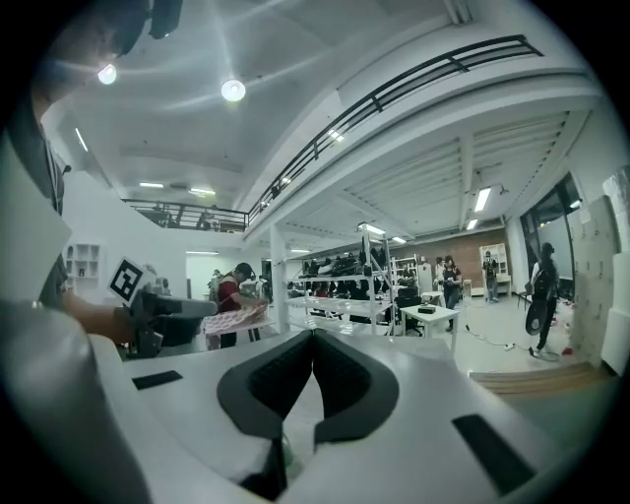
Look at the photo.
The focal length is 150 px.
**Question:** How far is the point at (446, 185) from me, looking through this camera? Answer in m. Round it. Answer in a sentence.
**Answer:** The camera is 2.1 m from the point at (446, 185).

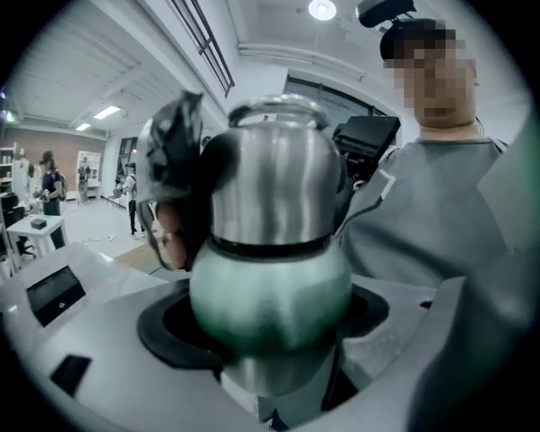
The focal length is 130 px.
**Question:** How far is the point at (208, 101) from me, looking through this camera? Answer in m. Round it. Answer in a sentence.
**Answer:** The camera is 1.7 m from the point at (208, 101).

